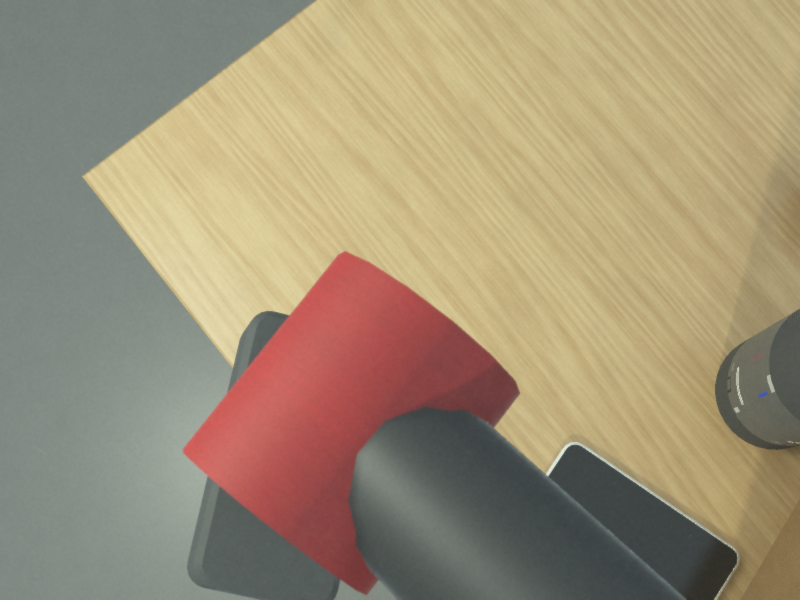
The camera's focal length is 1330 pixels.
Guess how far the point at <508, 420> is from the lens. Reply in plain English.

Depth: 1016 millimetres.

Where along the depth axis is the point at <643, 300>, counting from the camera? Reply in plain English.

About 1032 millimetres.

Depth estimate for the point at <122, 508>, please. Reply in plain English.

It's about 1632 millimetres away.

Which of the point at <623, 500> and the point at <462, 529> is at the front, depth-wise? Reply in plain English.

Closer: the point at <462, 529>

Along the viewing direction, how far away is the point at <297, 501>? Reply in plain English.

I'd estimate 391 millimetres.

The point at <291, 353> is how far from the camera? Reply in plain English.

It's about 408 millimetres away.

